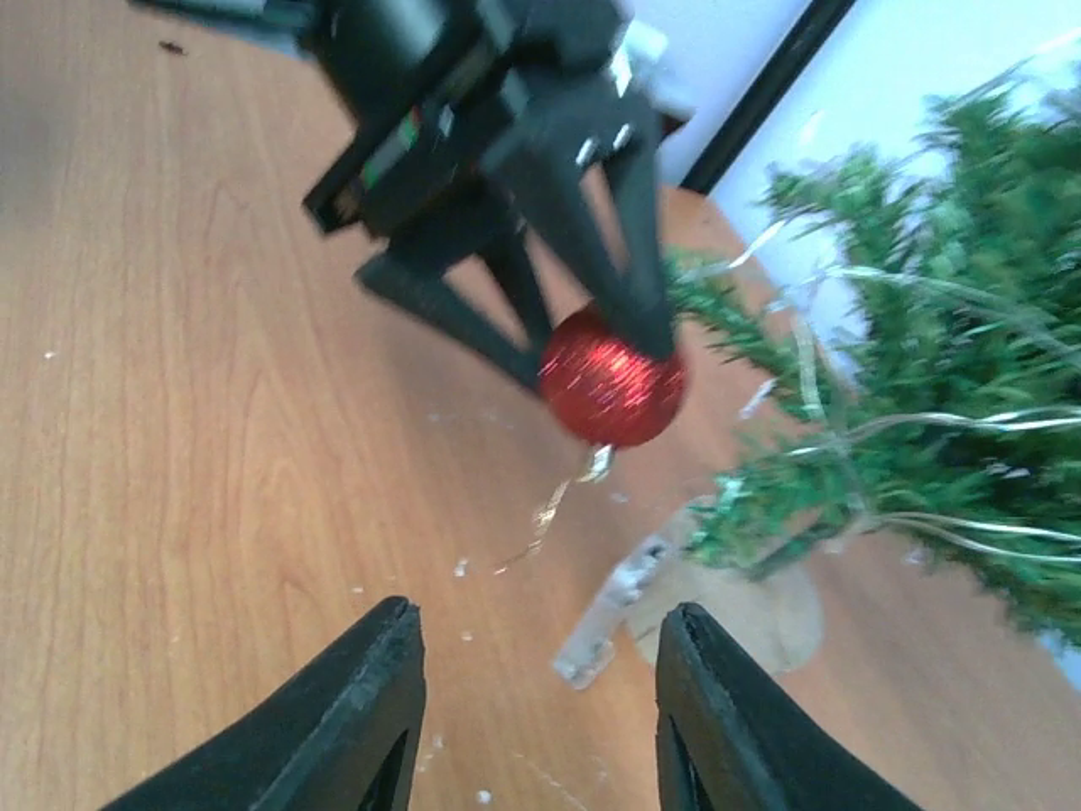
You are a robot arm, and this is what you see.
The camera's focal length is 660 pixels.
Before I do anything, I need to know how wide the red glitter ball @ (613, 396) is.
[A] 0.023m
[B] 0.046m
[B]
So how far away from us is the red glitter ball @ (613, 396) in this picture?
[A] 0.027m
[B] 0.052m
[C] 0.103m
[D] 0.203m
[D]
